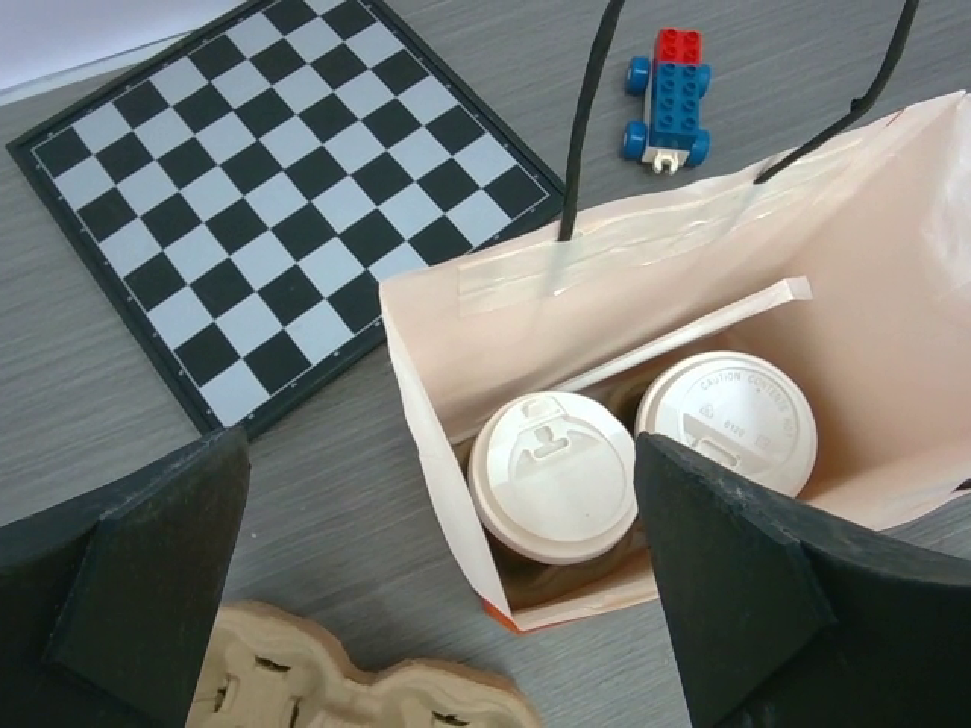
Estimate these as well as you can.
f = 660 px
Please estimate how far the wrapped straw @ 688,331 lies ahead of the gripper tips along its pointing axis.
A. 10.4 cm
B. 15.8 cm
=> B
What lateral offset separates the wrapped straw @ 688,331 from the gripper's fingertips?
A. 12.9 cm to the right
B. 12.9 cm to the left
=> A
